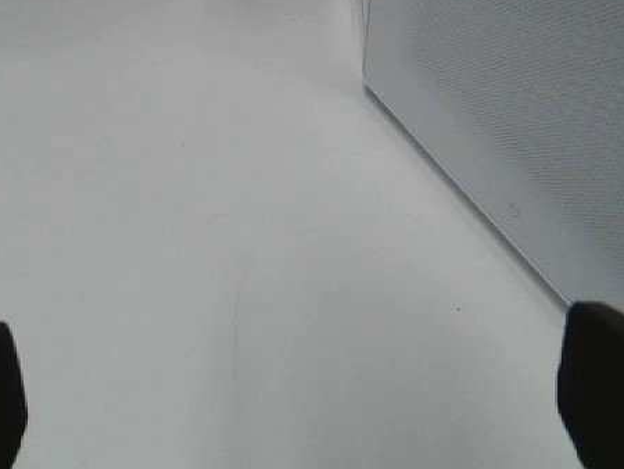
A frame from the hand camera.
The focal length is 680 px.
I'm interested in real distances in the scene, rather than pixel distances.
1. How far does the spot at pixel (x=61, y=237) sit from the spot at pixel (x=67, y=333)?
75 mm.
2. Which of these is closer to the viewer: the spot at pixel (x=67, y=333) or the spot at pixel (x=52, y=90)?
The spot at pixel (x=67, y=333).
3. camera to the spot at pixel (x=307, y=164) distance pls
497 mm.
